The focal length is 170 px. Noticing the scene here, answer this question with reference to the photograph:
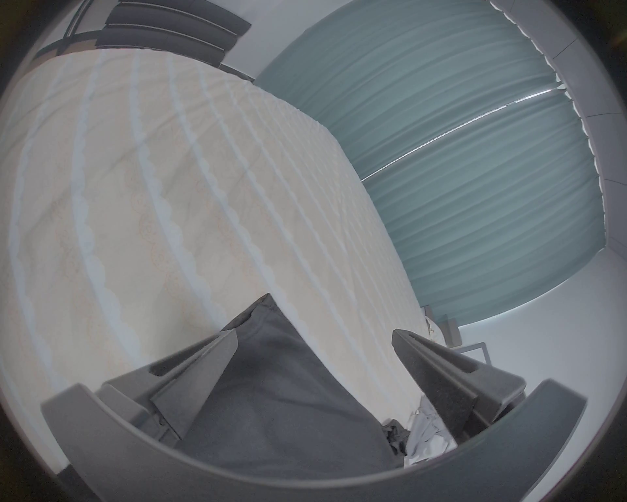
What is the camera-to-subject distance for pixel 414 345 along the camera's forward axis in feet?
0.22

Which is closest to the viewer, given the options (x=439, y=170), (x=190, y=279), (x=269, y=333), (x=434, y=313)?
(x=190, y=279)

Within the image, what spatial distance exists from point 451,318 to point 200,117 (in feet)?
7.16

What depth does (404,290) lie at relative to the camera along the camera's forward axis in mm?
829

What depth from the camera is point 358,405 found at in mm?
211

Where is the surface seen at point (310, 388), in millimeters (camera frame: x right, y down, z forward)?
(-2, 165, 170)

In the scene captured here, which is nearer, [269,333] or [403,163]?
[269,333]

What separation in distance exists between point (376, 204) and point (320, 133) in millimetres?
771

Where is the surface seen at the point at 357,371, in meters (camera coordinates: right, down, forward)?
(0.083, 0.219, 0.266)

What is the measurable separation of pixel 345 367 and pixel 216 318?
0.22 metres

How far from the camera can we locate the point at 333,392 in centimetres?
19.1

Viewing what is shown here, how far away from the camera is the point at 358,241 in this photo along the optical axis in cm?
50.9

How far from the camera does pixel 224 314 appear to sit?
5.76 inches

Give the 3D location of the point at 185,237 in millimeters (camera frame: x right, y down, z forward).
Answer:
(-123, -13, 142)

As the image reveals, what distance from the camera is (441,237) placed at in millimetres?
1169

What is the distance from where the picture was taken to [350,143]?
3.909 ft

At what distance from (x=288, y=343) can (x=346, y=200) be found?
20.19 inches

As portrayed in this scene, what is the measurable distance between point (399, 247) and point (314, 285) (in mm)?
1309

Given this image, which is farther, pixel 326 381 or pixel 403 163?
pixel 403 163

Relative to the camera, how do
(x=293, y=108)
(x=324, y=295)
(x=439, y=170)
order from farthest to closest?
(x=439, y=170) → (x=293, y=108) → (x=324, y=295)

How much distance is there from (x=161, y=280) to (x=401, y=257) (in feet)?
5.07

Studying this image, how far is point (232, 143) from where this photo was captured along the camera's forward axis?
24.0 centimetres

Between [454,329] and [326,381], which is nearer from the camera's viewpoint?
[326,381]
